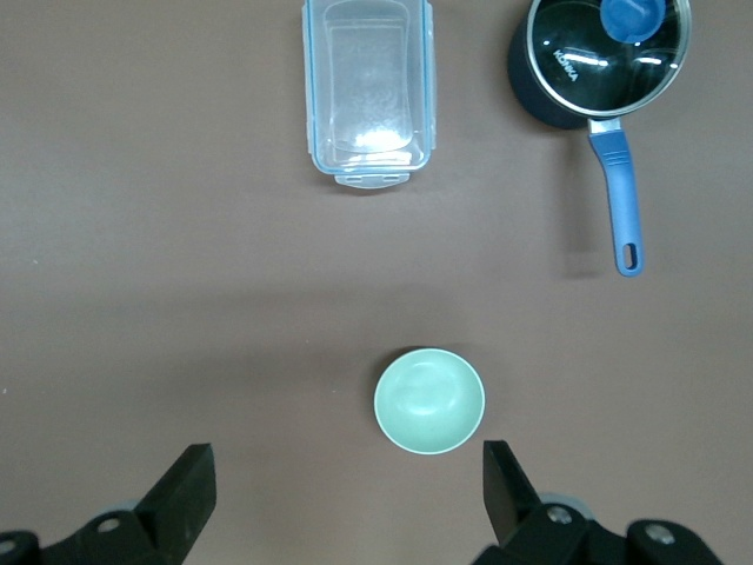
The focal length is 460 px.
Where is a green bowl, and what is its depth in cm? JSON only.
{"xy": [430, 400], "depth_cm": 61.1}
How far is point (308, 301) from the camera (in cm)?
59.6
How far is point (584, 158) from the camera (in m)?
0.58
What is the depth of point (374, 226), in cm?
58.5
